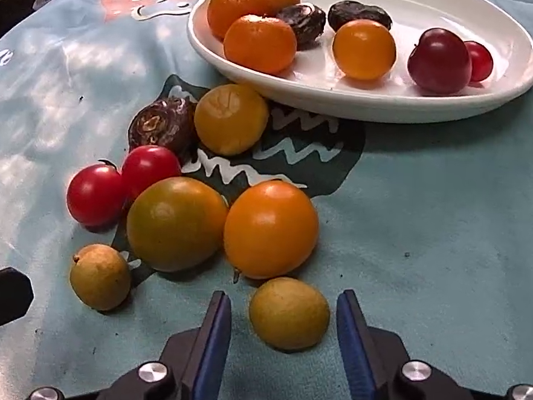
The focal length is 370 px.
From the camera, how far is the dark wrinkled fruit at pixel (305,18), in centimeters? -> 23
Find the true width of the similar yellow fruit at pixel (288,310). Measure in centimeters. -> 3
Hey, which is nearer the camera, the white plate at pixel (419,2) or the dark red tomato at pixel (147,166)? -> dark red tomato
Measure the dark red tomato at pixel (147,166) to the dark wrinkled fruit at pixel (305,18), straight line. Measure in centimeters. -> 15
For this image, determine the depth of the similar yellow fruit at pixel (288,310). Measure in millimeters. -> 119
